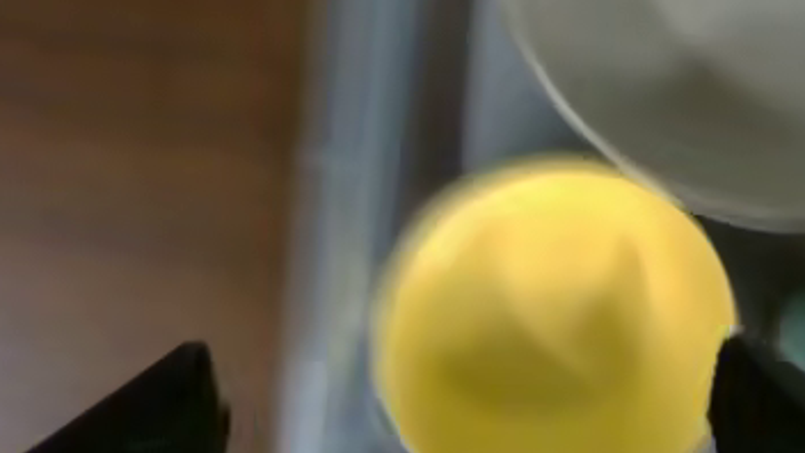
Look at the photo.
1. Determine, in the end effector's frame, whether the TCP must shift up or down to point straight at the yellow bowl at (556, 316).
down
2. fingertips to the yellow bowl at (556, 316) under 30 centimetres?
yes
